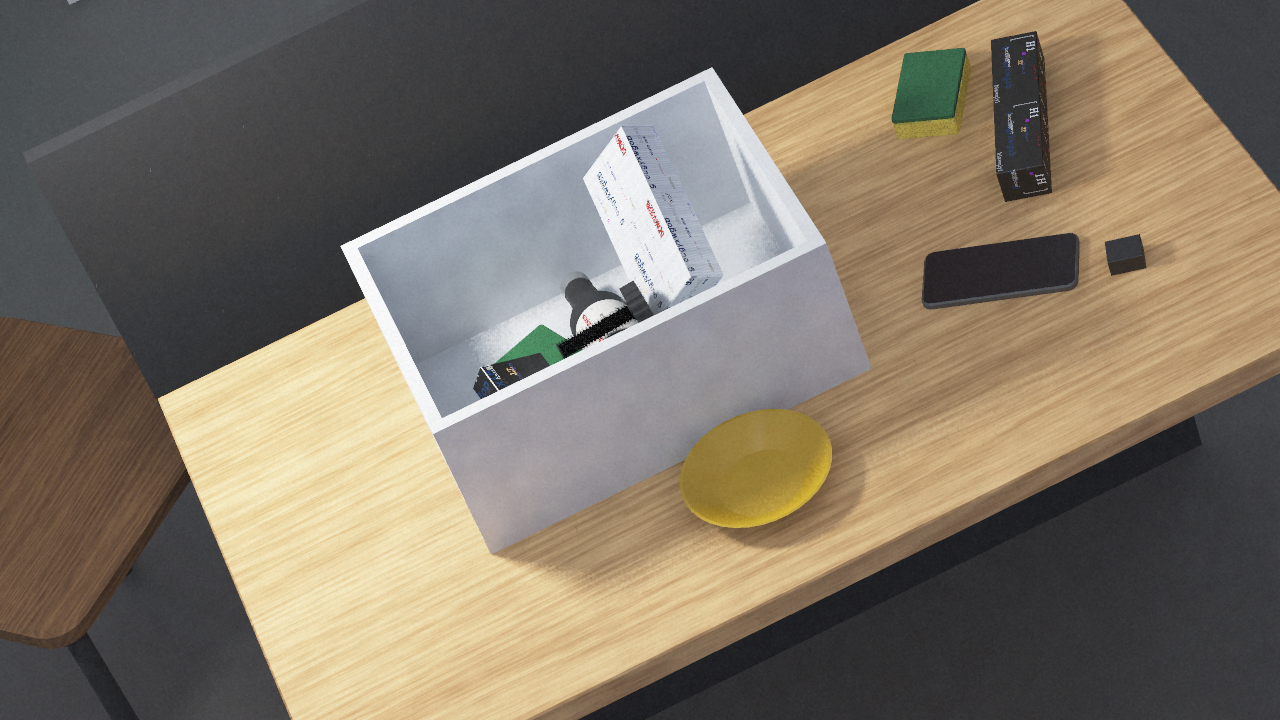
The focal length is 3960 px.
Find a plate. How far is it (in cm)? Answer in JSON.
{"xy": [755, 468], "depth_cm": 369.2}
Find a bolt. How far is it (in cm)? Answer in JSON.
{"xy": [609, 323], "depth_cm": 370.9}
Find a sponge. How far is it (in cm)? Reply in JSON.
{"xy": [931, 93], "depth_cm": 394.7}
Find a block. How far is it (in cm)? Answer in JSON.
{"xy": [1125, 254], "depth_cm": 372.5}
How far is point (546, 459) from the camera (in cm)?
367.2
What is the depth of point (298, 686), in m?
3.675
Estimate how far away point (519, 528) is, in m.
3.713
